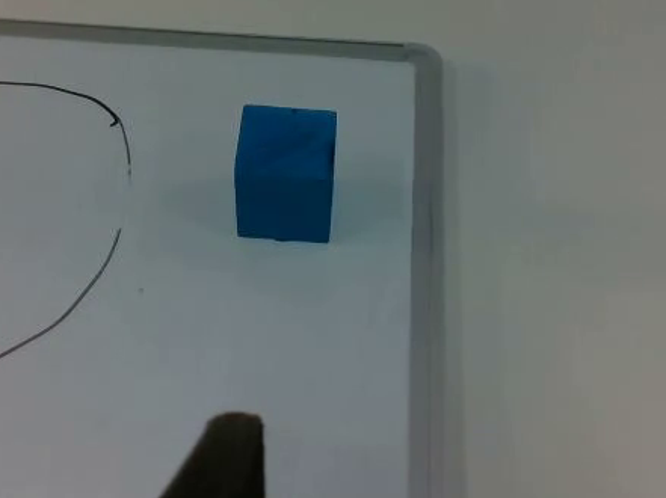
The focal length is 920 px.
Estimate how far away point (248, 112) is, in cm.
47.1
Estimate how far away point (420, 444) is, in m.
0.401
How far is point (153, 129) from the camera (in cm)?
53.4
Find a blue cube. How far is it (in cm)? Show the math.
Pixel: (284, 147)
Edge pixels: (280, 240), (287, 108)
Size in pixels = √((287 - 280)² + (240 - 108)²) = 132 px
Actual size ≈ 6.8 cm
Depth = focal length · actual size / size in pixels = 920 · 6.8 / 132 = 47.4 cm
